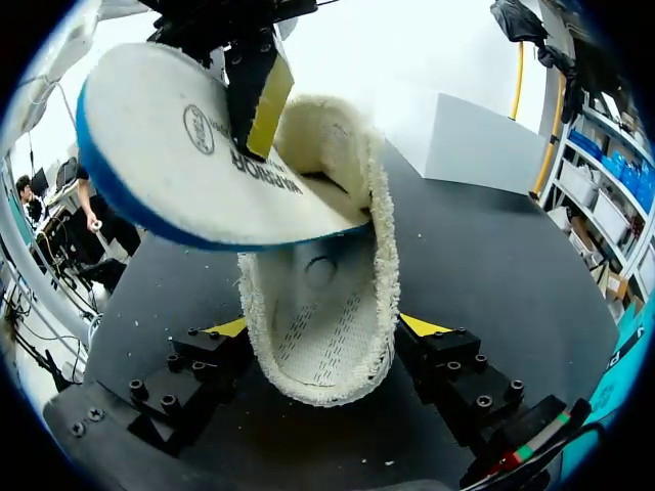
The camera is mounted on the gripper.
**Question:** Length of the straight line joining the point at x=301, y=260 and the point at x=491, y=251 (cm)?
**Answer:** 20.0

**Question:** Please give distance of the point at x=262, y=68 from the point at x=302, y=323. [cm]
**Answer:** 12.2

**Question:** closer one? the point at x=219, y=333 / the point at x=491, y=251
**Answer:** point at x=219, y=333

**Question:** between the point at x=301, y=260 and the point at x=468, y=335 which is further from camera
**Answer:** point at x=301, y=260

